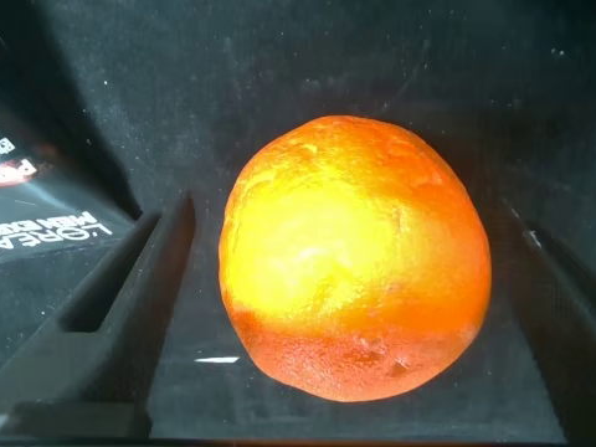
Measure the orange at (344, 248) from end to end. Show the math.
Actual size: about 6.8 cm
Endpoints: (287, 133), (414, 387)
Size in the image = sqrt((414 - 287)^2 + (387 - 133)^2) = 284 px
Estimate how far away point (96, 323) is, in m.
0.084
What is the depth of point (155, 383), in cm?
20.5
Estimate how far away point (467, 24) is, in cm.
11.5
